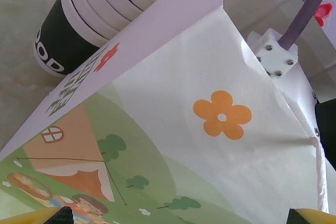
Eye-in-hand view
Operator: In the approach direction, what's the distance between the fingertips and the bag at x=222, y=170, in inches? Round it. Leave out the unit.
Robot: 2
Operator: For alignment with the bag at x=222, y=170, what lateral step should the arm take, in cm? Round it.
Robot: right: 2
